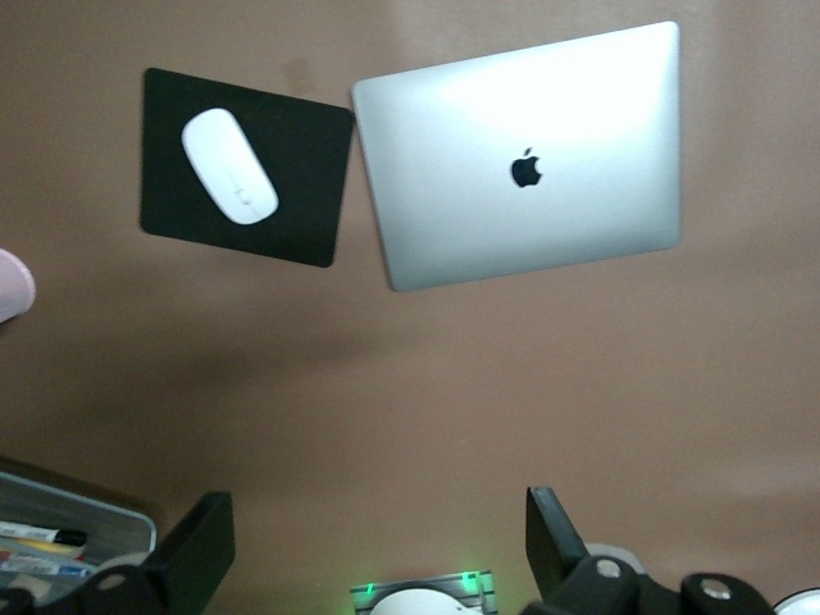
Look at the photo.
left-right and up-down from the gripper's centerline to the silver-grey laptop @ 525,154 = Right by 11.9 cm, then up by 18.8 cm
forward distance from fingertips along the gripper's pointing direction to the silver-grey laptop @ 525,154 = 33.7 cm
